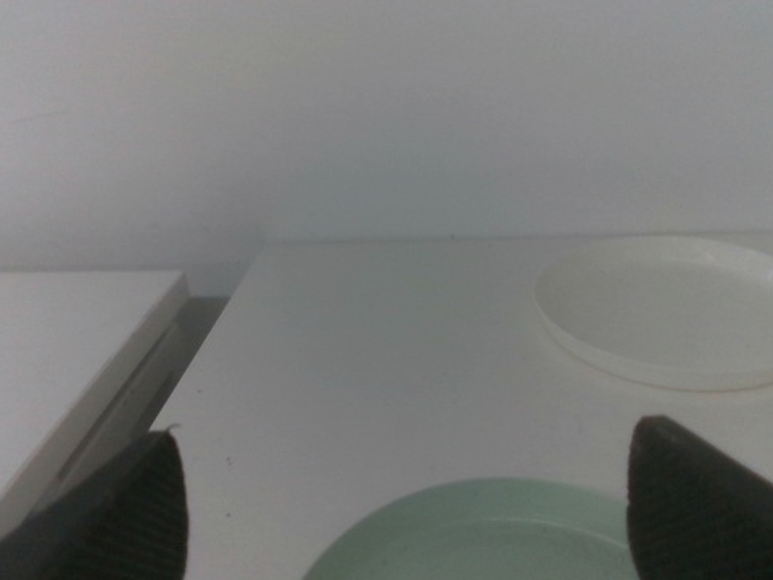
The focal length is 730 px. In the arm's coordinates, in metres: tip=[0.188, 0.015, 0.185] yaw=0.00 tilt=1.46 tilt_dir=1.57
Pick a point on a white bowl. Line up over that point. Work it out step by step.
White bowl: pixel (688, 311)
Going straight down, the gripper lands: below the image
Gap right in the image ≈ 0.199 m
Gap up in the image ≈ 0.342 m
Image right, in the arm's axes = (cos(yaw), sin(yaw)) = (cos(0.00), sin(0.00)) = (1.000, 0.000)
Image up, in the arm's axes = (-sin(yaw), cos(yaw)) = (0.000, 1.000)
Move = gap right × image right + gap up × image up = 0.199 × (1.000, 0.000) + 0.342 × (0.000, 1.000) = (0.199, 0.342) m
Goal = tip + move = (0.188, 0.015) + (0.199, 0.342) = (0.387, 0.357) m
Distance to move = √(0.199² + 0.342²) = 0.396 m
Lined up to begin with (within 0.02 m)? 0.396 ≥ 0.02, so no
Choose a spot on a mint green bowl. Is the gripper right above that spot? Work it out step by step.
Mint green bowl: pixel (496, 532)
Going straight down, the gripper lands: below the image
Gap right in the image ≈ 0.039 m
Gap up in the image ≈ 0.154 m
Image right, in the arm's axes = (cos(yaw), sin(yaw)) = (cos(0.00), sin(0.00)) = (1.000, 0.000)
Image up, in the arm's axes = (-sin(yaw), cos(yaw)) = (0.000, 1.000)
Move = gap right × image right + gap up × image up = 0.039 × (1.000, 0.000) + 0.154 × (0.000, 1.000) = (0.039, 0.154) m
Goal = tip + move = (0.188, 0.015) + (0.039, 0.154) = (0.227, 0.169) m
Distance to move = √(0.039² + 0.154²) = 0.159 m
Lined up (within 0.02 m)? 0.159 ≥ 0.02, so no
